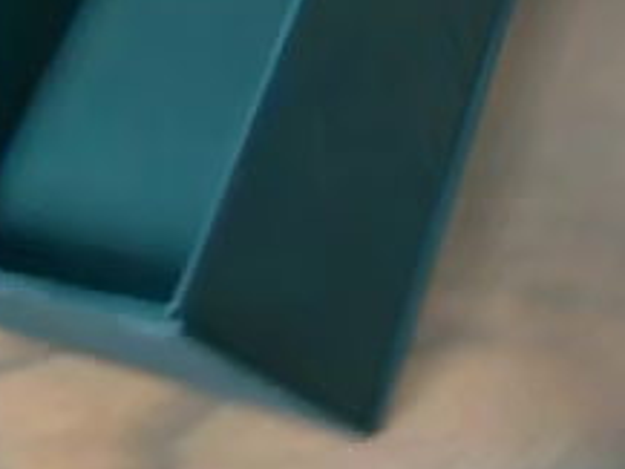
Find out if the point at (x=38, y=33) is farther than 500 mm from the camera
Options: No | Yes
No
Find out if the point at (x=413, y=50) is farther than 100 mm from the camera
Options: No | Yes
Yes
Find out if the point at (x=234, y=395) is farther than 200 mm from the camera
Options: Yes | No
Yes
